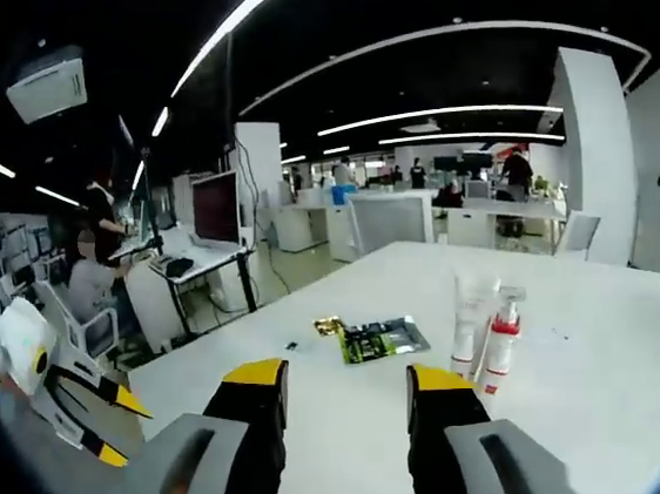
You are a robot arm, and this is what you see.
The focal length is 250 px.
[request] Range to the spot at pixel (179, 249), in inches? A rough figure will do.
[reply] 32 in
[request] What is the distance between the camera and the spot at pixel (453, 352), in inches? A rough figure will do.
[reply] 10 in
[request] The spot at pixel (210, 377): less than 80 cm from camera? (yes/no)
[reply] yes
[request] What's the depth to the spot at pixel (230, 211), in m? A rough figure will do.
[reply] 0.72 m
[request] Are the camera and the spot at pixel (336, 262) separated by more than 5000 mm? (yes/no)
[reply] no
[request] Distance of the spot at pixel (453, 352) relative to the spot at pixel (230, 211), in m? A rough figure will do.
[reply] 0.70 m
